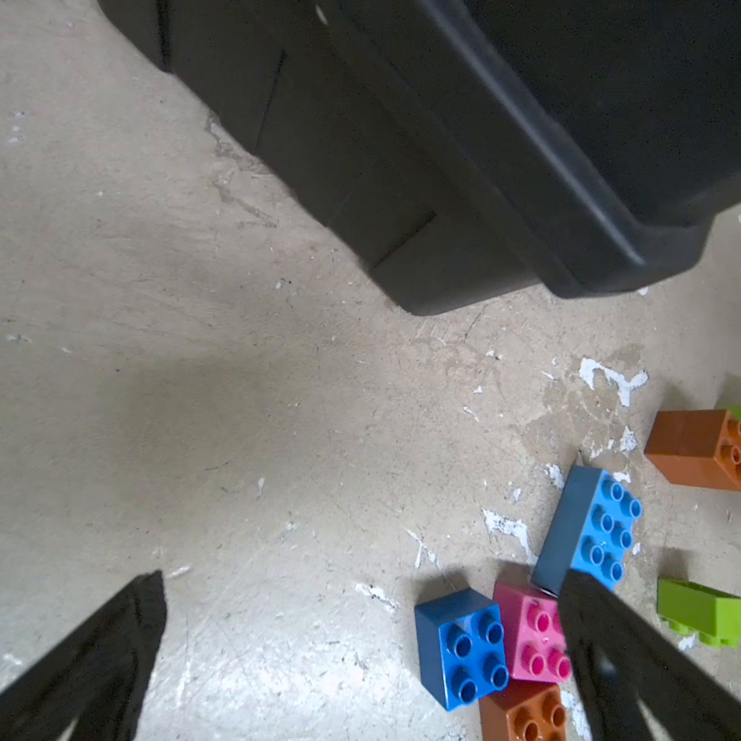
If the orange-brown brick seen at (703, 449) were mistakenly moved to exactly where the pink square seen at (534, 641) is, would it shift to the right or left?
Left

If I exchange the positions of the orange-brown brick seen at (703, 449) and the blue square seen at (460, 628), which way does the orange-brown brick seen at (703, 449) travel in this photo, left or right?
Left

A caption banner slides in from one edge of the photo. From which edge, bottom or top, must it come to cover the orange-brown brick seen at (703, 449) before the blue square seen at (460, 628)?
Top

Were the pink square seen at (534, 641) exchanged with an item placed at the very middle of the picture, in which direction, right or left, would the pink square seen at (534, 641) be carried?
Left

